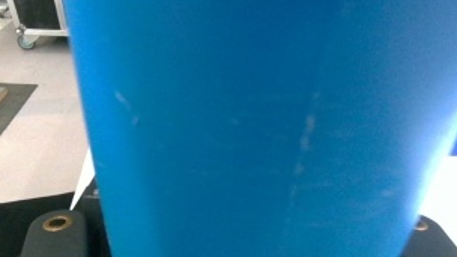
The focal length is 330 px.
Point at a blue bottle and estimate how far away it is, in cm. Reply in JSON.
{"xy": [256, 140], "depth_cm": 4.1}
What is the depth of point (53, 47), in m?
1.924
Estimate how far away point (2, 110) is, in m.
1.420
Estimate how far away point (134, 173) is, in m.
0.047
